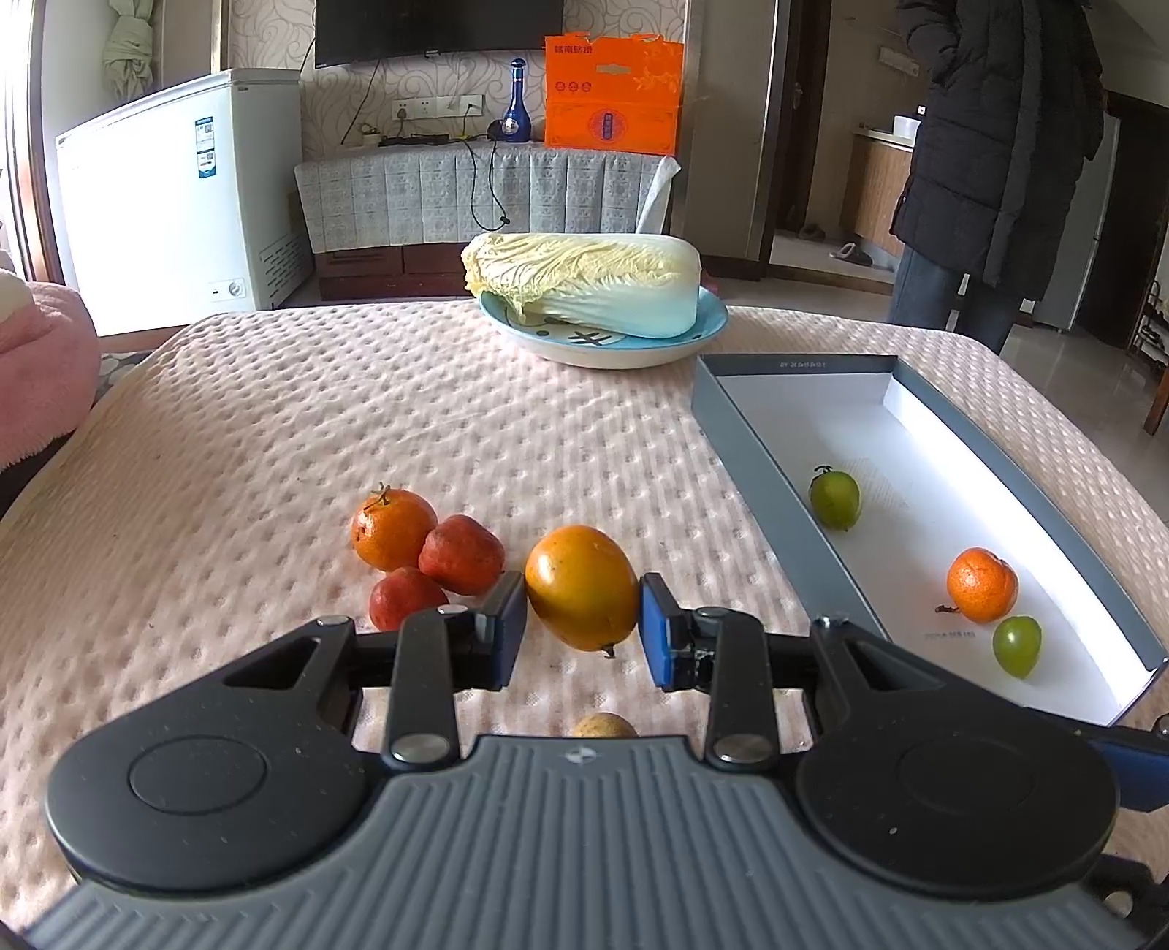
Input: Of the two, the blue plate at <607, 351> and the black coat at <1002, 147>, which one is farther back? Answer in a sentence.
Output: Checking the blue plate at <607, 351> against the black coat at <1002, 147>, the farther from the camera turns out to be the black coat.
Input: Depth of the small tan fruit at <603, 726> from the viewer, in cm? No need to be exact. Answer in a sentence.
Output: The distance between the lens and the small tan fruit at <603, 726> is 17 centimeters.
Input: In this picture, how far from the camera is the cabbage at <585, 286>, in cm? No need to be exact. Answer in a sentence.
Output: Looking through the camera, the cabbage at <585, 286> is about 40 centimeters away.
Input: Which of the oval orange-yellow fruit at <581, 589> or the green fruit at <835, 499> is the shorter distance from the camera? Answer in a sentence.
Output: Measured from the camera, the closer of the oval orange-yellow fruit at <581, 589> and the green fruit at <835, 499> is the oval orange-yellow fruit.
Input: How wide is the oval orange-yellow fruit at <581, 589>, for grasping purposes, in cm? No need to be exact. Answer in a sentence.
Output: The span of the oval orange-yellow fruit at <581, 589> from edge to edge is 4 centimeters.
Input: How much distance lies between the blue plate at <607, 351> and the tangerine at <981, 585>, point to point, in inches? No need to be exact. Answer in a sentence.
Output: As the crow flies, the blue plate at <607, 351> to the tangerine at <981, 585> is 11 inches.
